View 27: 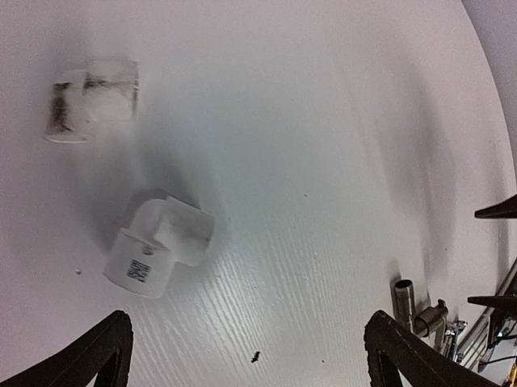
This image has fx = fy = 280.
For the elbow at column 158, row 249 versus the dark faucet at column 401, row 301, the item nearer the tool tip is the elbow.
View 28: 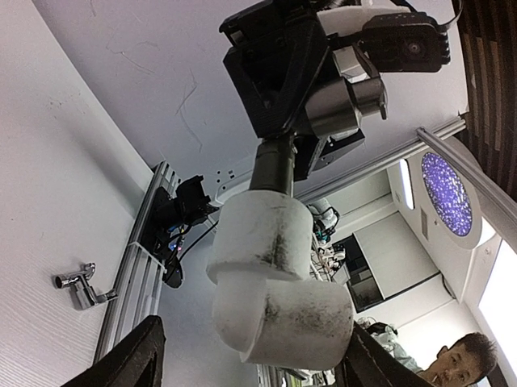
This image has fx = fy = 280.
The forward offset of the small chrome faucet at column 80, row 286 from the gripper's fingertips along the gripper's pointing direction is 6.7 inches.
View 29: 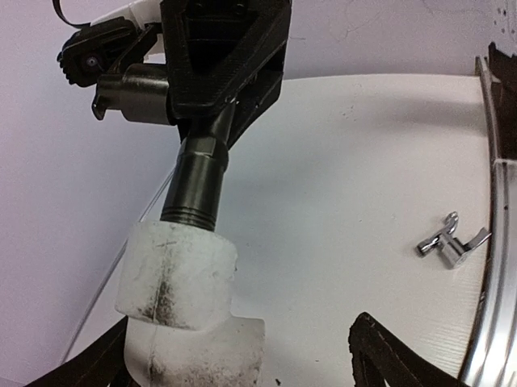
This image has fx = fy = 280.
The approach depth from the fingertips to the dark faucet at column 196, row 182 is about 0.7 inches.
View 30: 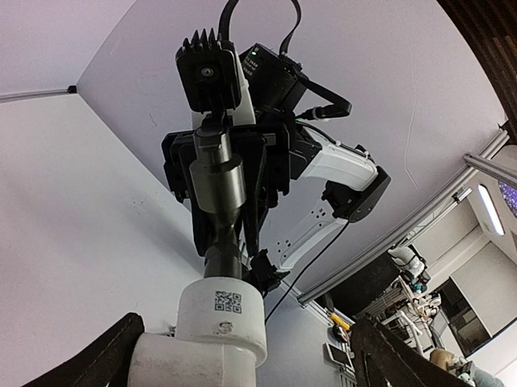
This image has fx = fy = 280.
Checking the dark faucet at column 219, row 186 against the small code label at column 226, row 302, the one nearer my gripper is the small code label.
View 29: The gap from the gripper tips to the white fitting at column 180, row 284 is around 1.7 inches.
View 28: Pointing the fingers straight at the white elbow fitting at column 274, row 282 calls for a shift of 0.3 inches right and 1.0 inches up.
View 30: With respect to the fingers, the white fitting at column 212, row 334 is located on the left.
